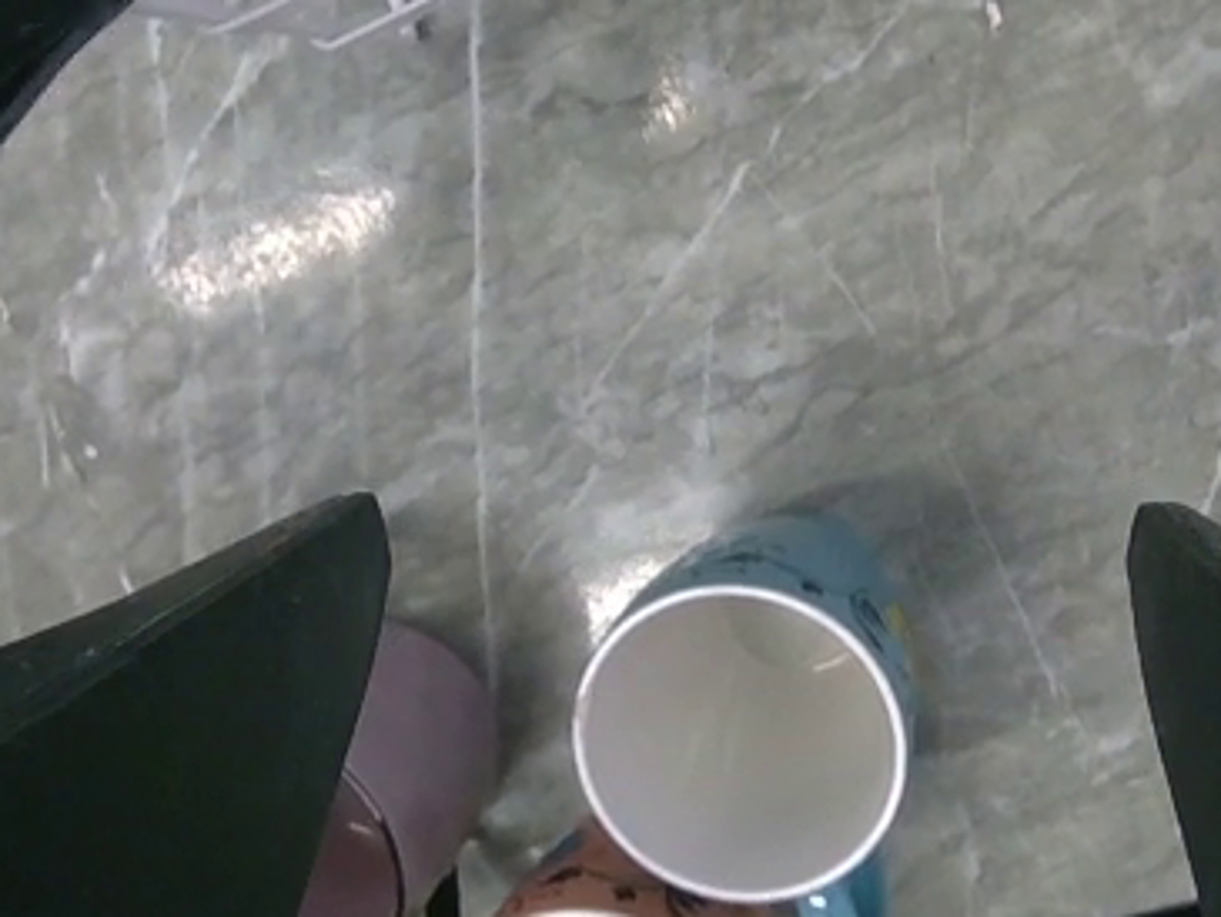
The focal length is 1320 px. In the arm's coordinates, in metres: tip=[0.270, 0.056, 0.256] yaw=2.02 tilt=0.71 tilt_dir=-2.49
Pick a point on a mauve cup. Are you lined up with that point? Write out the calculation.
Mauve cup: at (416, 784)
Going straight down, the gripper lands at: (928, 281)
Offset right in the picture ~ -0.138 m
Offset up in the picture ~ -0.140 m
Picture right, in the arm's axes = (cos(yaw), sin(yaw)) = (cos(2.02), sin(2.02)) = (-0.434, 0.901)
Picture up, in the arm's axes = (-sin(yaw), cos(yaw)) = (-0.901, -0.434)
Move = offset right * picture right + offset up * picture up = -0.138 * (-0.434, 0.901) + (-0.140) * (-0.901, -0.434) = (0.186, -0.064) m
Goal = tip + move = (0.270, 0.056) + (0.186, -0.064) = (0.456, -0.008) m
Distance to move = sqrt(0.186**2 + (-0.064)**2) = 0.197 m
Lined up (within 0.02 m)? 0.197 >= 0.02, so no
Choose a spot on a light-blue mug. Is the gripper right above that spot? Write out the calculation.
Light-blue mug: at (744, 701)
Going straight down, the gripper lands at: (928, 281)
Offset right in the picture ~ -0.049 m
Offset up in the picture ~ -0.123 m
Picture right, in the arm's axes = (cos(yaw), sin(yaw)) = (cos(2.02), sin(2.02)) = (-0.434, 0.901)
Picture up, in the arm's axes = (-sin(yaw), cos(yaw)) = (-0.901, -0.434)
Move = offset right * picture right + offset up * picture up = -0.049 * (-0.434, 0.901) + (-0.123) * (-0.901, -0.434) = (0.132, 0.009) m
Goal = tip + move = (0.270, 0.056) + (0.132, 0.009) = (0.402, 0.065) m
Distance to move = sqrt(0.132**2 + 0.009**2) = 0.132 m
Lined up (within 0.02 m)? 0.132 >= 0.02, so no
